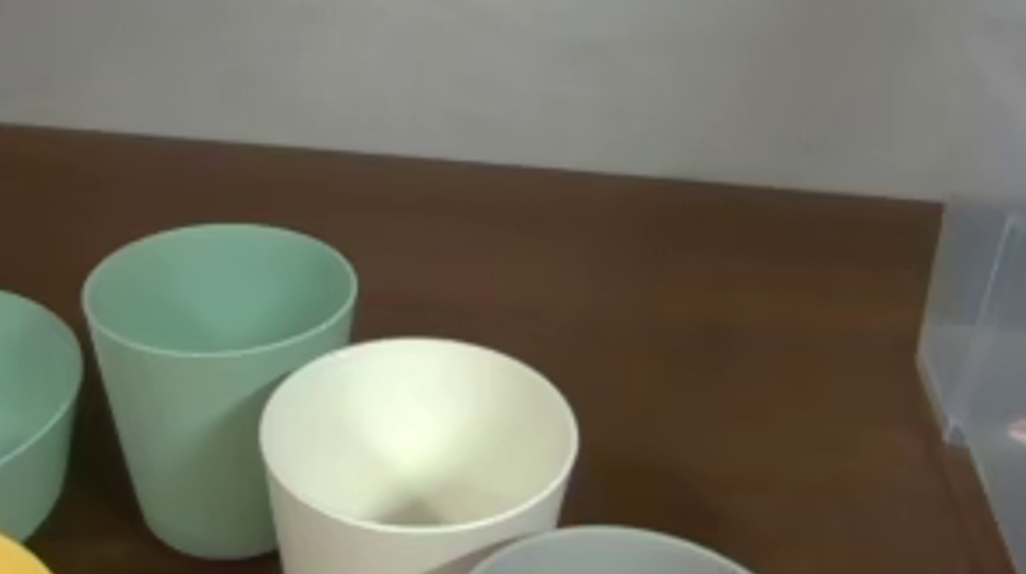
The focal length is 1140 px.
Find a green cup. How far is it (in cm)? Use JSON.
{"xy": [215, 306], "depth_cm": 37.2}
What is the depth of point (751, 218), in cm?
58.1
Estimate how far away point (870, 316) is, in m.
0.501
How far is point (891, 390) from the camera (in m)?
0.452
